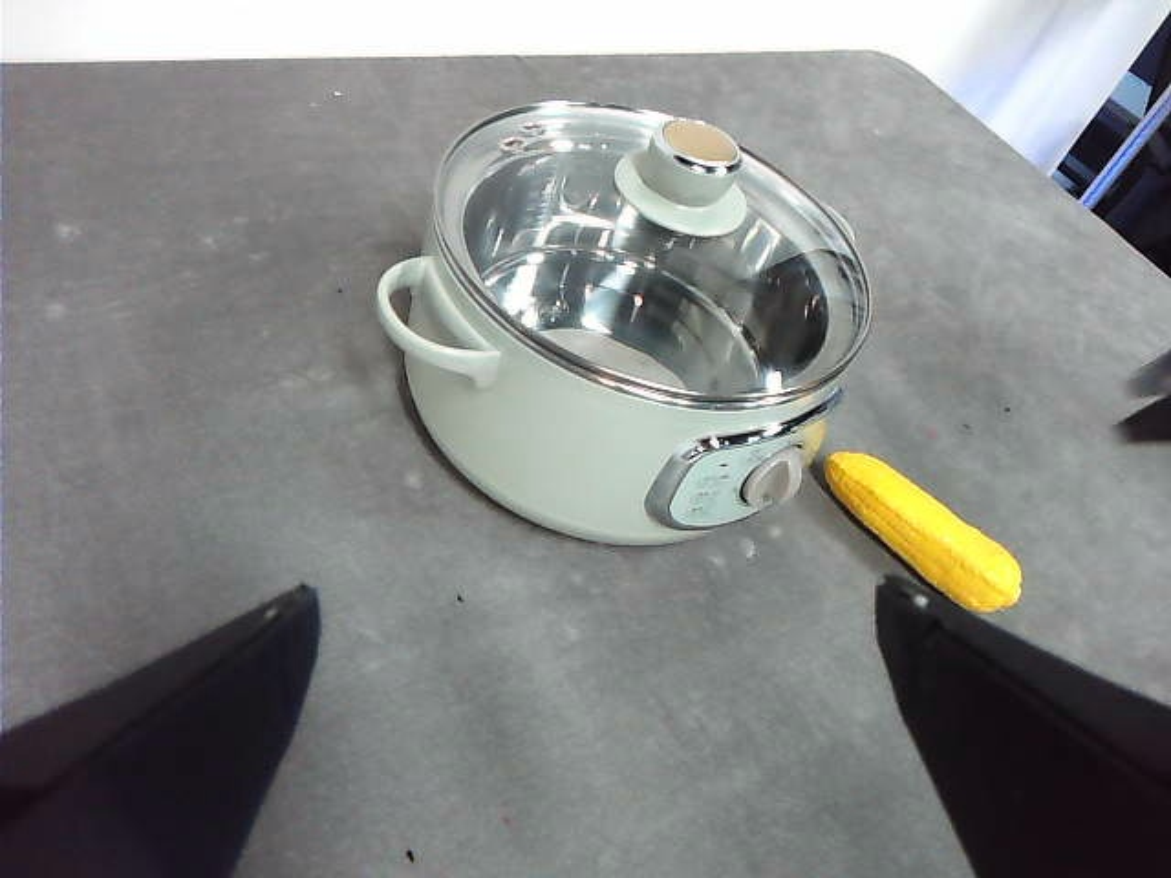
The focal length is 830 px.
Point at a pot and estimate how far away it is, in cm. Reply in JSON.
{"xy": [551, 430], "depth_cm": 39.0}
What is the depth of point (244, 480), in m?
0.443
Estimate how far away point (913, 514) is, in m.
0.504
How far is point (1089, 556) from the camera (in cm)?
56.7
